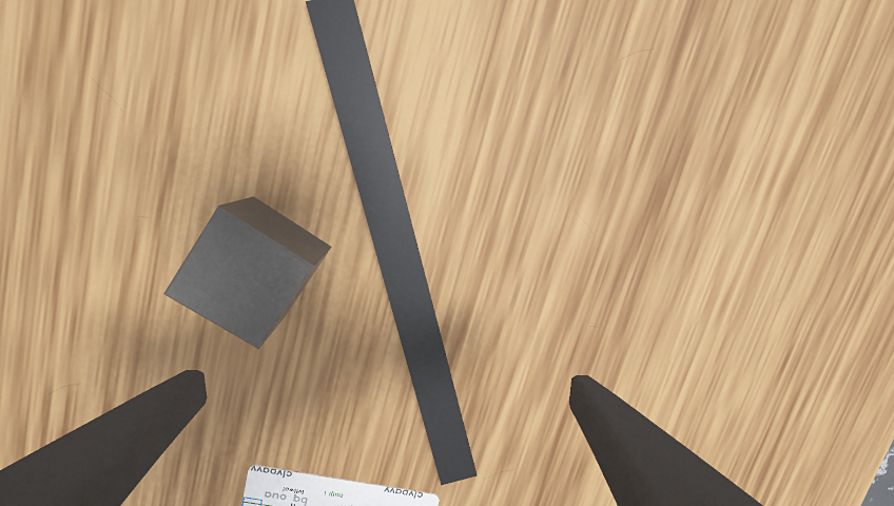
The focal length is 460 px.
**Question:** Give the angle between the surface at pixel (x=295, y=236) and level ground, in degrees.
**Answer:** 90°.

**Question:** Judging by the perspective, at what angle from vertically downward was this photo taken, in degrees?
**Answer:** 12°.

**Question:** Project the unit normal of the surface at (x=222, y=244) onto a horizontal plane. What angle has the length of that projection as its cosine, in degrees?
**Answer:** 90°.

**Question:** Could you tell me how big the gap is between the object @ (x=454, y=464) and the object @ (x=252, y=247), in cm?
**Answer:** 1.7 cm.

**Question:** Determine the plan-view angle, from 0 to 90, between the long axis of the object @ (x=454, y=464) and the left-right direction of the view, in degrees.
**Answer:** 76°.

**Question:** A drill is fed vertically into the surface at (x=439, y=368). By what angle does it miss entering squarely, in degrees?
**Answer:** 0°.

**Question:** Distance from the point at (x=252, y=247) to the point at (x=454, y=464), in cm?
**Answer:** 13.0 cm.

